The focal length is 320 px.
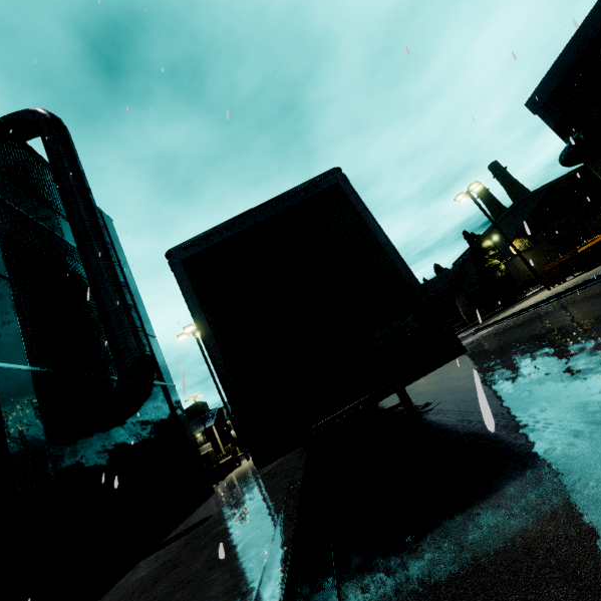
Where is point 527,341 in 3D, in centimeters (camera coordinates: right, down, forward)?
(703, 125, 995)

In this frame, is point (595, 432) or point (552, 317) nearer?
point (595, 432)

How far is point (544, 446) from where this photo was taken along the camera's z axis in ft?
11.1

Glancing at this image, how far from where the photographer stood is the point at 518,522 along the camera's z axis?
2.52 m

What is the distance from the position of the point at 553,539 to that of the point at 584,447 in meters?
1.25

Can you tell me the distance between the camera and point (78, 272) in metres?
12.1

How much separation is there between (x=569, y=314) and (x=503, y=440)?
9.18 meters

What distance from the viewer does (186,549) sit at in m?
6.42

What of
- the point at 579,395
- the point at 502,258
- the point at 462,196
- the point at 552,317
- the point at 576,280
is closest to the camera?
the point at 579,395

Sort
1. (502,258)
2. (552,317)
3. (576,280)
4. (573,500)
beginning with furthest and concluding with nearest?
(502,258), (576,280), (552,317), (573,500)

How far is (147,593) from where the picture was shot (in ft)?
16.3

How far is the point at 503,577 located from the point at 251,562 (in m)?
2.93

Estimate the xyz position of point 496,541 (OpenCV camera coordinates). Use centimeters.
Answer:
(148, 181, 246)

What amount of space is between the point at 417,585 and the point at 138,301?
16.2 m

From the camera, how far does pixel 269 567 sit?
11.2 feet

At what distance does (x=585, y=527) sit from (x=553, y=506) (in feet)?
1.19

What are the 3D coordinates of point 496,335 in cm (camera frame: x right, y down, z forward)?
(1006, 176, 1649)

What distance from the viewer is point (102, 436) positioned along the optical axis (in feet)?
29.6

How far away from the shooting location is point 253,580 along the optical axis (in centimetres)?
339

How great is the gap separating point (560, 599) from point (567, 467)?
4.73 feet

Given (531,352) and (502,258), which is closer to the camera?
(531,352)

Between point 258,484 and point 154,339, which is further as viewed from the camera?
point 154,339

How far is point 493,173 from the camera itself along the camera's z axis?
7303 centimetres
